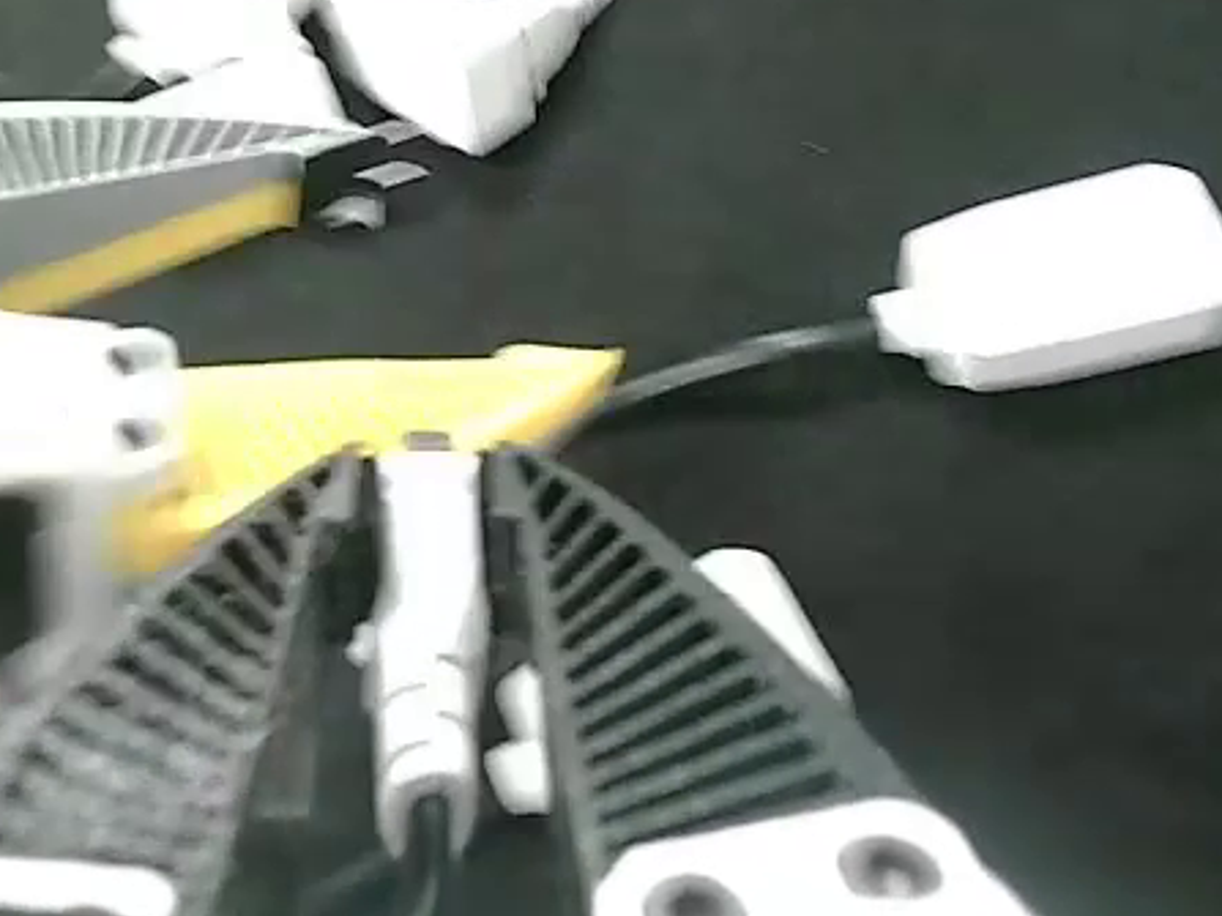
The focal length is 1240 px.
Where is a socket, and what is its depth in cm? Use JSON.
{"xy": [1081, 277], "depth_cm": 21.9}
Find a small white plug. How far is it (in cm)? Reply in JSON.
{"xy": [425, 654], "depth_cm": 11.3}
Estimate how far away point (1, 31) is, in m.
0.354
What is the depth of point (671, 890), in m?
0.075
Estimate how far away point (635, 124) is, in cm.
27.8
